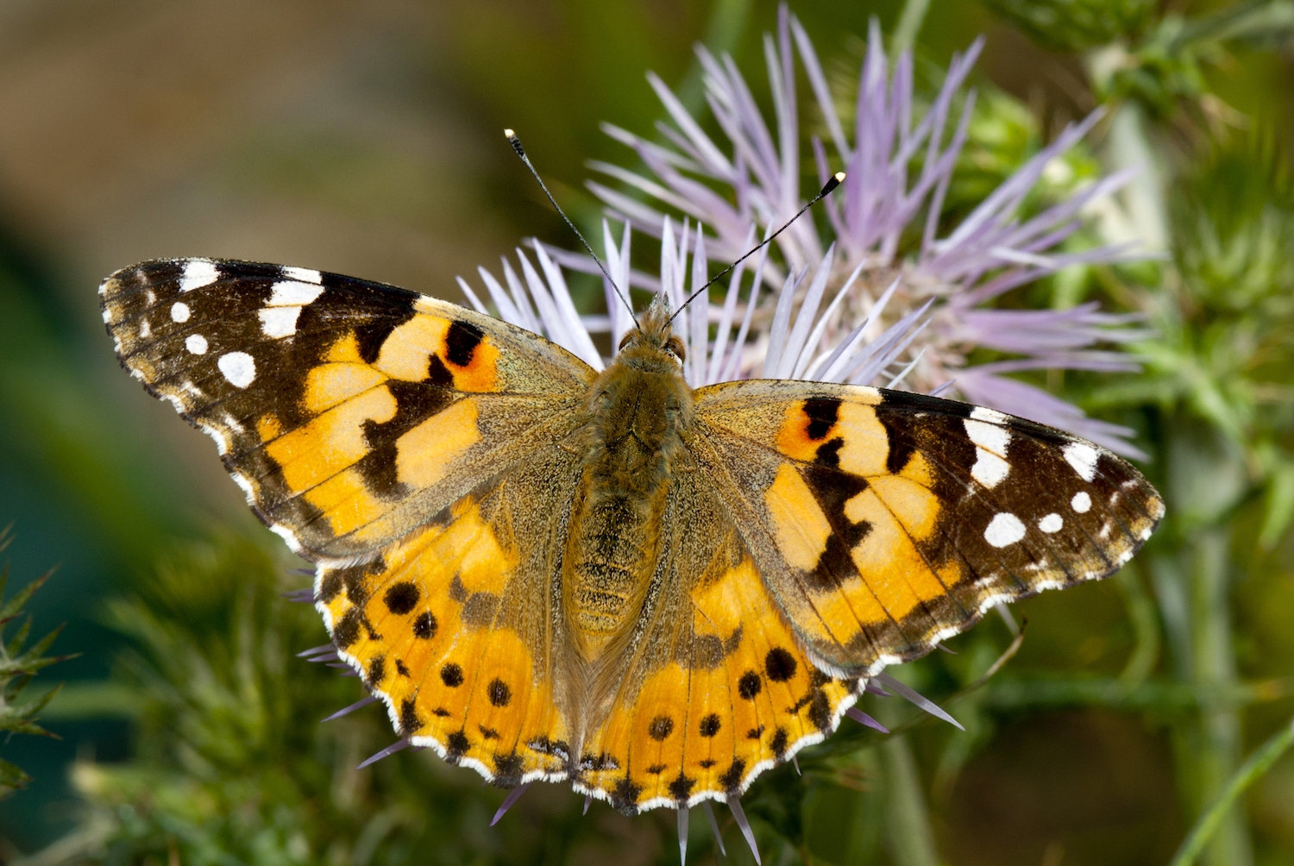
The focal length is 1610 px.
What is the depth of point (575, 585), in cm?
9.0
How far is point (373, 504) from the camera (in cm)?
8.9
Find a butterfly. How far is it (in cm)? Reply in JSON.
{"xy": [605, 523], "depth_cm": 9.2}
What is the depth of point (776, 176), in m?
0.106
